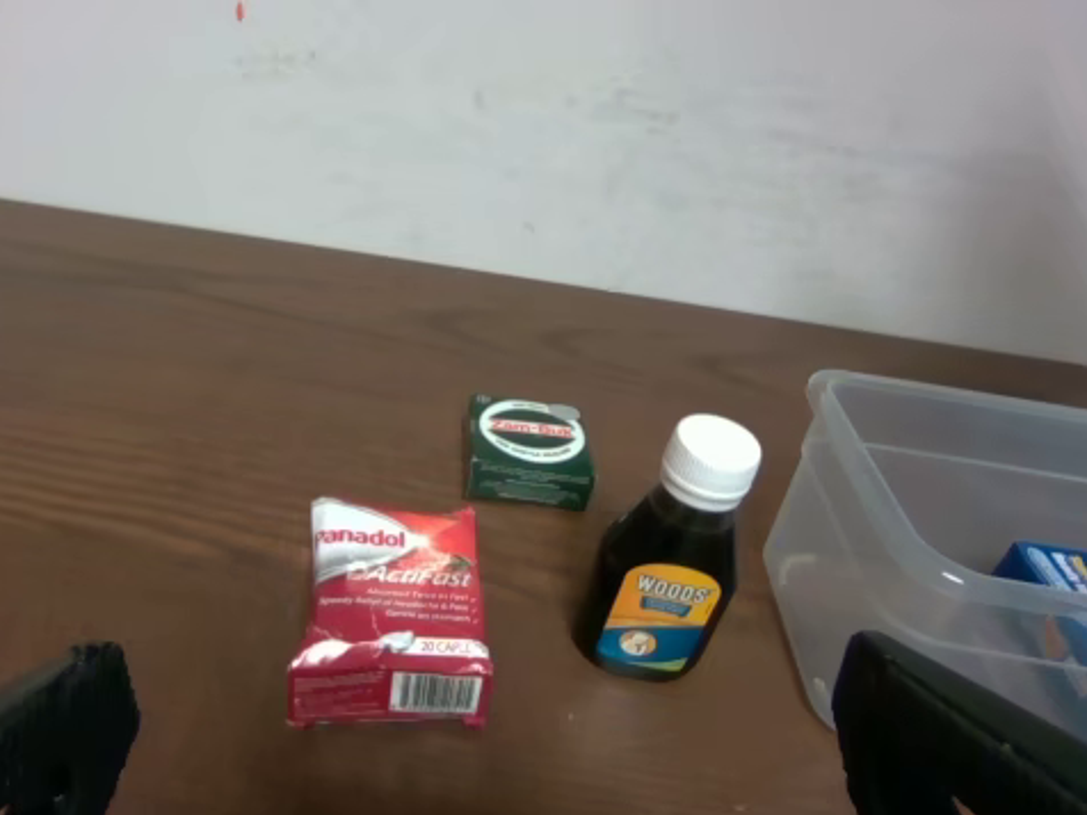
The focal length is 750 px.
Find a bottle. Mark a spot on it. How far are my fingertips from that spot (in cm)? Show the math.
Where the fingertips would meet: at (460, 674), depth ≈ 9.5 cm
Bottle: at (661, 590), depth ≈ 26.7 cm
Ahead = object depth − fingertip depth = 26.7 − 9.5 = 17.2 cm
Right of the fingertips ≈ 7.0 cm
Down from the fingertips ≈ 3.1 cm
Total distance = √(ahead² + right² + down²) = √(17.2² + 7.0² + 3.1²) = 18.8 cm
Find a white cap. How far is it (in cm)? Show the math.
Location: (713, 455)
Edges: (696, 508), (725, 419)
Span in pixels = √((725 − 696)² + (508 − 419)²) = 94 px
Actual span ≈ 3.2 cm
Distance from the camera = focal length × actual span / span in pixels = 750 × 3.2 / 94 = 25.5 cm
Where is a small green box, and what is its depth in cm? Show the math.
Location: (530, 460)
Edges: (469, 445), (590, 459)
Span in pixels = √((590 − 469)² + (459 − 445)²) = 122 px
Actual span ≈ 6.1 cm
Distance from the camera = focal length × actual span / span in pixels = 750 × 6.1 / 122 = 37.5 cm
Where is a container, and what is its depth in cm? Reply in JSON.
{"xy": [946, 471], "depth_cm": 34.5}
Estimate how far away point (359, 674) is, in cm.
25.0
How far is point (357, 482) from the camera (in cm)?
37.5
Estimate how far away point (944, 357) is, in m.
0.60
